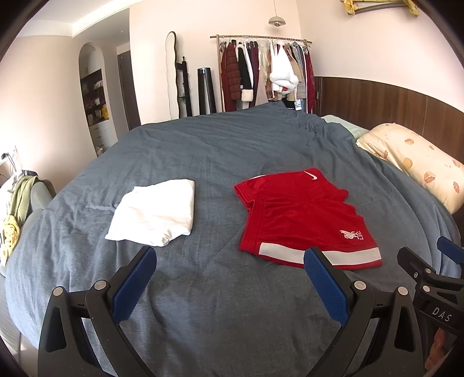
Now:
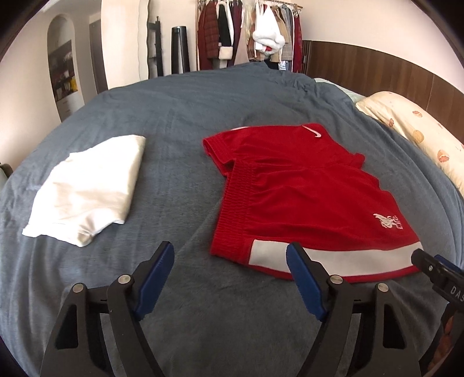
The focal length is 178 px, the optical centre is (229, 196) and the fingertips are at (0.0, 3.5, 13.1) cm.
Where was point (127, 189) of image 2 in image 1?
[190, 216]
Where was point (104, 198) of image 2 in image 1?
[176, 220]
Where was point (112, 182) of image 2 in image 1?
[178, 211]
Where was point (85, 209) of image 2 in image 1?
[165, 225]
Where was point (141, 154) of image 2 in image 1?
[194, 194]
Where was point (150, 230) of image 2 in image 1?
[207, 238]
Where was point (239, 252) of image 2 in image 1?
[254, 248]
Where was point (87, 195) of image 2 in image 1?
[164, 218]
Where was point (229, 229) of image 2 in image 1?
[249, 238]
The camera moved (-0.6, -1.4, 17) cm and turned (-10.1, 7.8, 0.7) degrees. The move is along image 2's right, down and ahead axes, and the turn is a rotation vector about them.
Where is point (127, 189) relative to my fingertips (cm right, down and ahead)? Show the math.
In image 1: (190, 216)
Lens distortion: too large to triangulate
Depth ≈ 20.6 cm
Right of the camera ≈ -13.4 cm
Down from the camera ≈ -0.9 cm
From the fingertips = (right, down, depth) − fingertips = (-13.4, -0.9, 20.6) − (0.0, 3.5, 13.1) = (-13.4, -4.4, 7.5) cm
Between the fingers? no
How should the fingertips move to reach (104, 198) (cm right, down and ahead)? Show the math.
In image 1: (176, 220)
Lens distortion: too large to triangulate
Depth ≈ 18.7 cm
Right of the camera ≈ -16.0 cm
Down from the camera ≈ 0.2 cm
From the fingertips = (right, down, depth) − fingertips = (-16.0, 0.2, 18.7) − (0.0, 3.5, 13.1) = (-16.0, -3.3, 5.6) cm
Between the fingers? no
